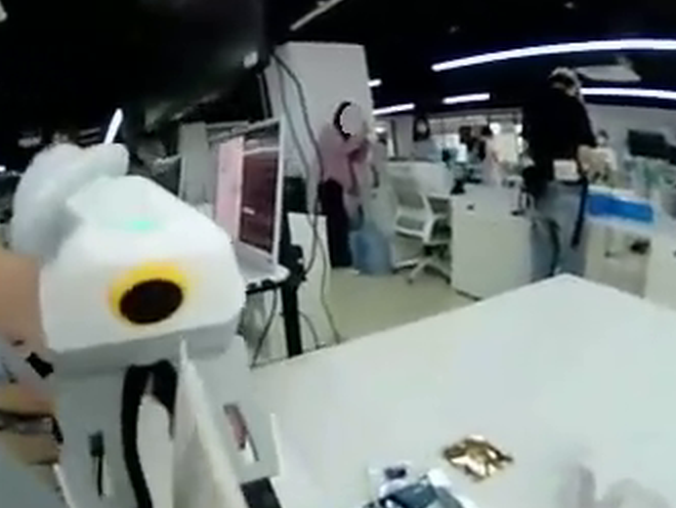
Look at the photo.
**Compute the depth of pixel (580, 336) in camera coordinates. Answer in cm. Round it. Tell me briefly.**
The depth of pixel (580, 336) is 69cm.

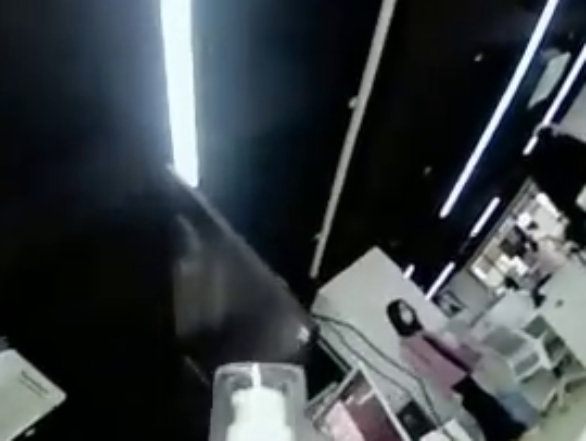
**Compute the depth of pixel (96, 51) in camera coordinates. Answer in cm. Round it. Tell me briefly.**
The depth of pixel (96, 51) is 175cm.

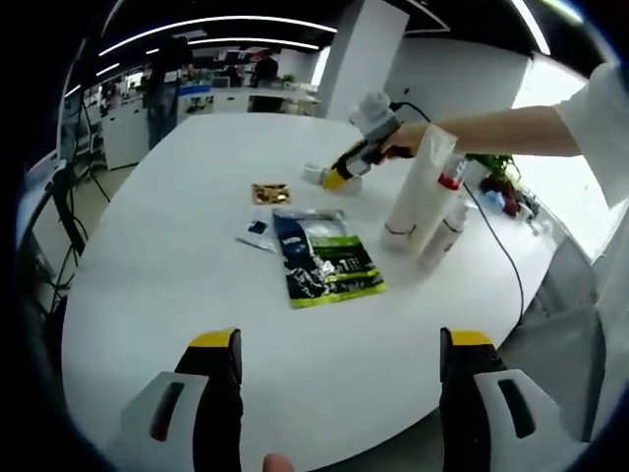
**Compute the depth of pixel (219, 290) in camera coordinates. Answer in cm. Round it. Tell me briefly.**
The depth of pixel (219, 290) is 19cm.

